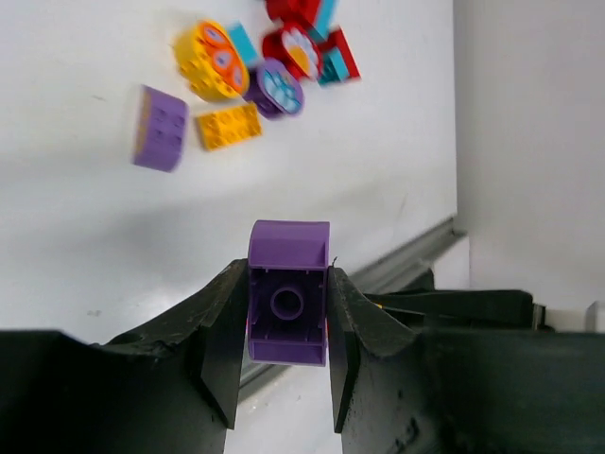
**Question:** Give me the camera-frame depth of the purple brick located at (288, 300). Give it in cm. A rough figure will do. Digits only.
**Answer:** 15

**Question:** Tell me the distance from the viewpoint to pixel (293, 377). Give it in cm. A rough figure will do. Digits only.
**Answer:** 44

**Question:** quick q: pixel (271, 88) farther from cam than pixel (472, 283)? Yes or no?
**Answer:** No

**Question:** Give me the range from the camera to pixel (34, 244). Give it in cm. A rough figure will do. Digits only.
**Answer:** 25

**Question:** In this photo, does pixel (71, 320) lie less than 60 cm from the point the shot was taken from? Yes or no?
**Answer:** Yes

